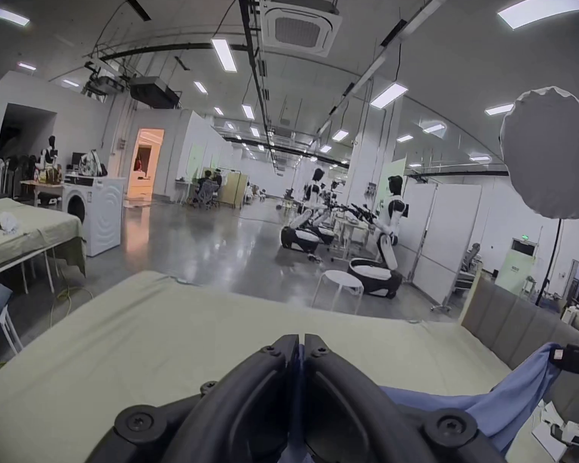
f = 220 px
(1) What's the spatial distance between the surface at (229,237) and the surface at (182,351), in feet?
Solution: 12.0 ft.
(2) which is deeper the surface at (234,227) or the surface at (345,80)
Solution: The surface at (345,80).
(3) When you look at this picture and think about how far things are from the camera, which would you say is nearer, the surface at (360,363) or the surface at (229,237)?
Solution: The surface at (360,363).
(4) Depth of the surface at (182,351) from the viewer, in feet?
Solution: 1.8 ft.
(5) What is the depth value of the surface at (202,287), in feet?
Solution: 3.2 ft.
